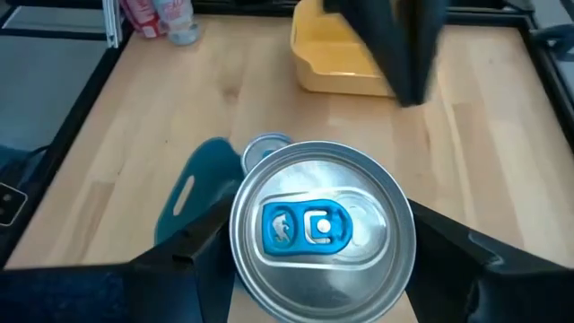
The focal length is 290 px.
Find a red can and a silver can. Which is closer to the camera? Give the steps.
Red can: pixel (142, 16), depth ≈ 50.0 cm
Silver can: pixel (321, 223), depth ≈ 8.1 cm
Comparison: 8.1 < 50.0
Answer: silver can
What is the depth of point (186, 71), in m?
0.50
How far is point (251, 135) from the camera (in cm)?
43.0
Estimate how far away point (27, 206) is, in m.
0.37
